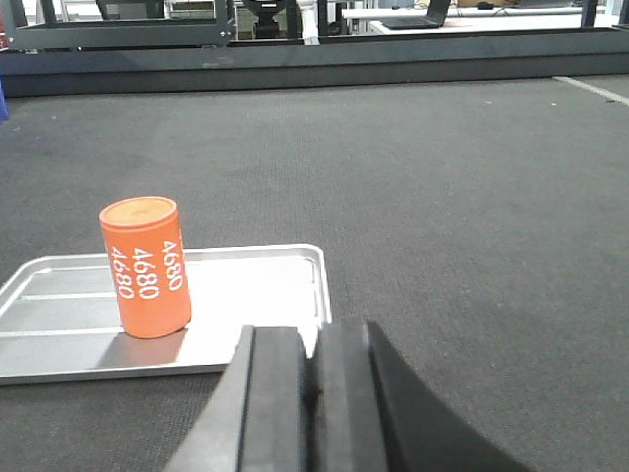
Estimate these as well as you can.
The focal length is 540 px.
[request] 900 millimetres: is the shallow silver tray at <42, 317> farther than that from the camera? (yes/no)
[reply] no
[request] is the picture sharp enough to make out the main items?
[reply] yes, the main items are clear, though the gripper fingers up close look blurry.
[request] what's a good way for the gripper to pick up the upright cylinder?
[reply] close the fingers around its sides from opposite directions, then lift it straight up.
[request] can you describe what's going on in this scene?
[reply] an orange cylinder with numbers printed on it stands in a shallow silver tray on a dark, textured surface. two dark gripper fingers reach in from the bottom edge. behind the surface there's a dark rail, with some partly visible equipment and what looks like a laptop beyond it.
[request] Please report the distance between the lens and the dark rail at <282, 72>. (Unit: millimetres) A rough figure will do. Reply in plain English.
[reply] From where the picture was taken, the dark rail at <282, 72> is about 1004 millimetres away.
